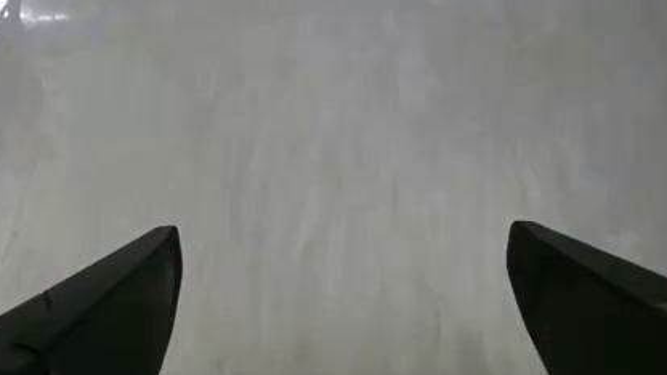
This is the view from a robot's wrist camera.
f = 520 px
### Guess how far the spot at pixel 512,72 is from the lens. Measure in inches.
8.1in

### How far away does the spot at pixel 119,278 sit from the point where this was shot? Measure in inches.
3.0in

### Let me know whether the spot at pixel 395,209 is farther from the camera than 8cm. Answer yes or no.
yes

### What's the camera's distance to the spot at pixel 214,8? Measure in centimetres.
24.1cm

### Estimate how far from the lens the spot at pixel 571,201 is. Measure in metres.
0.183m

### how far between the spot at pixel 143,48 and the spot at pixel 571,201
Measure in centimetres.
19.2cm

